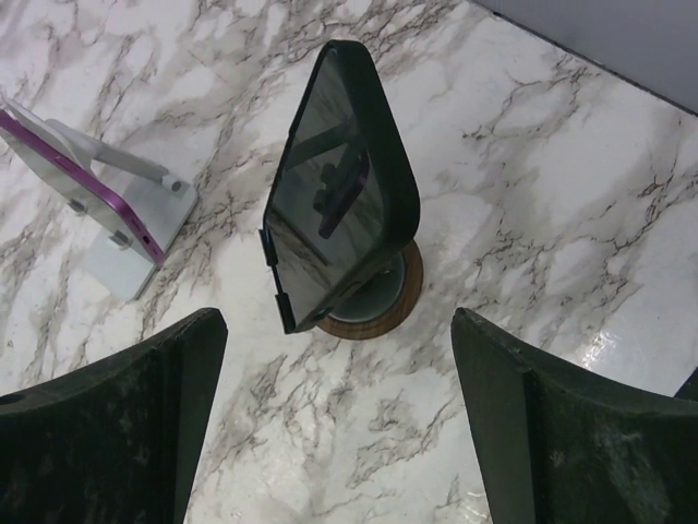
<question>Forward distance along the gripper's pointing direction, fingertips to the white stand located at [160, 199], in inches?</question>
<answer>7.4</answer>
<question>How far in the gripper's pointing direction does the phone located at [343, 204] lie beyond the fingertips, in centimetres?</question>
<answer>3.0</answer>
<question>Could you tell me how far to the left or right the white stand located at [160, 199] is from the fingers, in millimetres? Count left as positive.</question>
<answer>152</answer>
